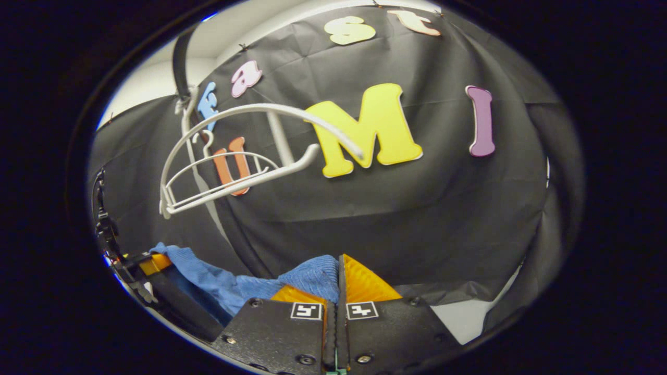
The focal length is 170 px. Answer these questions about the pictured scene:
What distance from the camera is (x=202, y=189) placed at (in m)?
0.79

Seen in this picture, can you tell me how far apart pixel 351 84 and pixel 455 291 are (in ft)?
4.50

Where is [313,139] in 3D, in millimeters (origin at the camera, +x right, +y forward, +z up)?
(-75, 566, 213)

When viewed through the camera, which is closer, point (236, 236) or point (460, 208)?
point (460, 208)

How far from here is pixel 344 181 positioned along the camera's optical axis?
58.2 cm

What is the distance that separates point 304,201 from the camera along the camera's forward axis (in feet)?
2.15

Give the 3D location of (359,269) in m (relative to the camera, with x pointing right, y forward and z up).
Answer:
(0.018, 0.113, -0.066)

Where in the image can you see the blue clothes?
(208, 279)

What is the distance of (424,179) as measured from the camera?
0.49 meters

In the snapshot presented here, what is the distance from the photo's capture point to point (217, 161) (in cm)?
74.5

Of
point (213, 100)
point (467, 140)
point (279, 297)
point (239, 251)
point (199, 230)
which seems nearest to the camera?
point (279, 297)

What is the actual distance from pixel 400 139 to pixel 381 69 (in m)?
0.31

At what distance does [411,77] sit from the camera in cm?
37.9

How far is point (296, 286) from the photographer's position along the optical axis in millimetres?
89

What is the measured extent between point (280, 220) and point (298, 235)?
0.12m

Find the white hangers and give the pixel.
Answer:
(234, 157)

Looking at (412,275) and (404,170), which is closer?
(404,170)

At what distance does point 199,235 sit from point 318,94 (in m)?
1.03

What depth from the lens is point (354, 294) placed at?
0.08m
